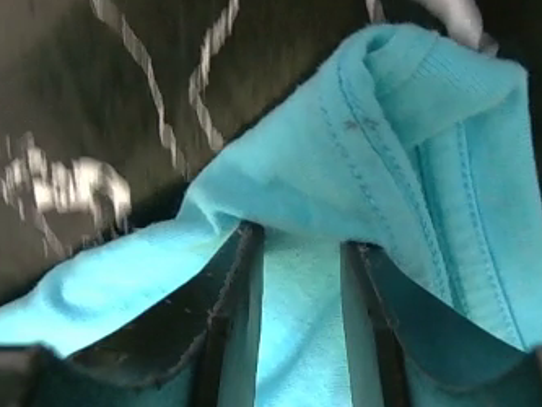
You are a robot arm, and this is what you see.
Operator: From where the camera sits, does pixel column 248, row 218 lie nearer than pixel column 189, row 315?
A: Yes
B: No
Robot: B
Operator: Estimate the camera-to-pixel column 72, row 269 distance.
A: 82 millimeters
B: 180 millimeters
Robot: B
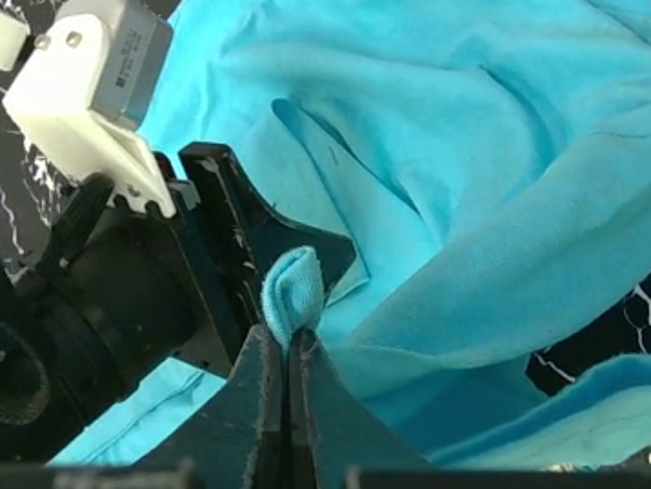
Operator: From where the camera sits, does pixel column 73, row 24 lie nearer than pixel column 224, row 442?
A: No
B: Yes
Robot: A
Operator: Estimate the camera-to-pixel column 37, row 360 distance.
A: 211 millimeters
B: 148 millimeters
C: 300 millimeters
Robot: A
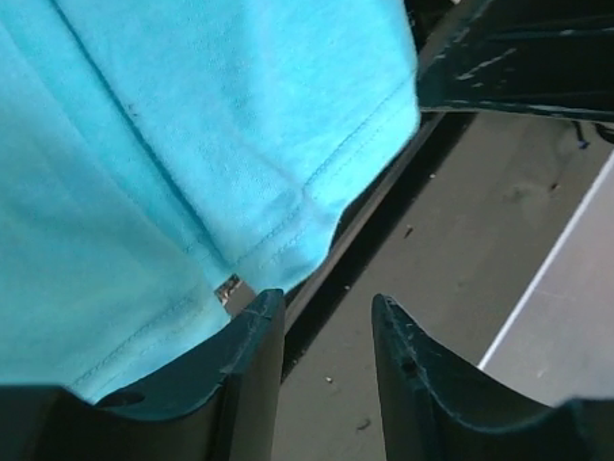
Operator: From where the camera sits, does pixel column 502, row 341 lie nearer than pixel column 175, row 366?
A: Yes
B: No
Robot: B
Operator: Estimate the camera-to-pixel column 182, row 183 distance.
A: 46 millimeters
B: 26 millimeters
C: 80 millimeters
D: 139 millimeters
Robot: D
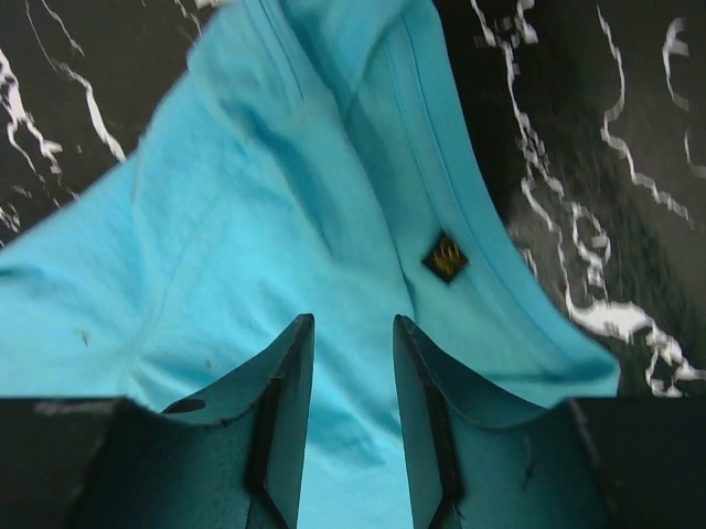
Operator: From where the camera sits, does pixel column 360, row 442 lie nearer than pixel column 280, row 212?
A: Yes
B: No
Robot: B
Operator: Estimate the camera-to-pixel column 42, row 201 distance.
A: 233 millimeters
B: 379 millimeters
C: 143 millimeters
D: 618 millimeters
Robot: A
